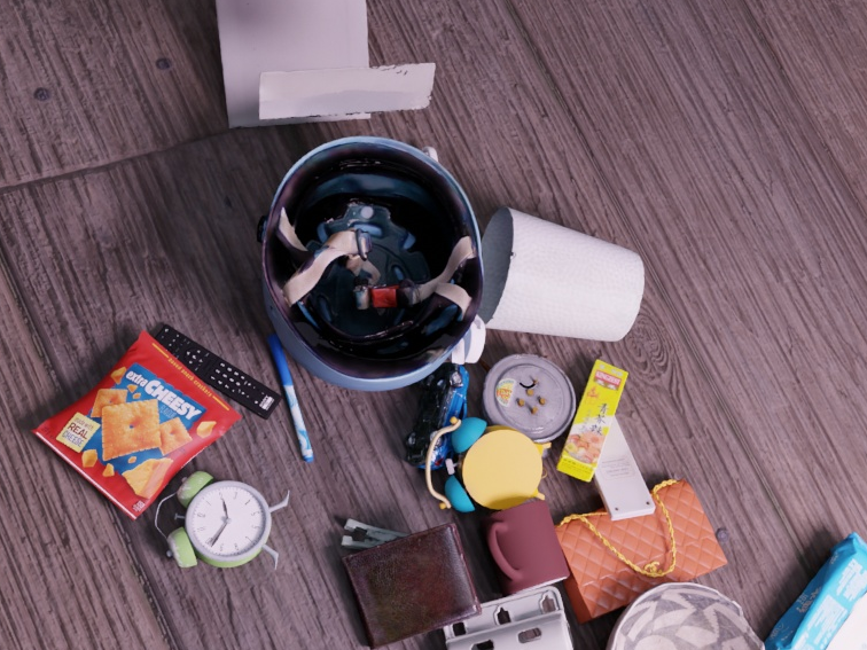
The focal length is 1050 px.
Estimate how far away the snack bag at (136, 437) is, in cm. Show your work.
Edges: (80, 475), (190, 369)
Physical size ~ 15.0 cm
Size in the image = sqrt((190 - 80)**2 + (475 - 369)**2) = 153 px
Depth = focal length * physical size / size in the image = 1050 * 15.0 / 153 = 102.9 cm
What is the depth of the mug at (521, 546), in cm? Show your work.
Edges: (510, 507), (538, 587)
Physical size ~ 8.7 cm
Size in the image = sqrt((538 - 510)**2 + (587 - 507)**2) = 85 px
Depth = focal length * physical size / size in the image = 1050 * 8.7 / 85 = 107.5 cm
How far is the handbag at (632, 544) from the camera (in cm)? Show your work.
Edges: (564, 583), (711, 524)
Physical size ~ 17.2 cm
Size in the image = sqrt((711 - 564)**2 + (583 - 524)**2) = 158 px
Depth = focal length * physical size / size in the image = 1050 * 17.2 / 158 = 114.3 cm
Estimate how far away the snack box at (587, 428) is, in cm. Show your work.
Edges: (612, 364), (573, 477)
Physical size ~ 13.2 cm
Size in the image = sqrt((612 - 573)**2 + (477 - 364)**2) = 120 px
Depth = focal length * physical size / size in the image = 1050 * 13.2 / 120 = 115.5 cm
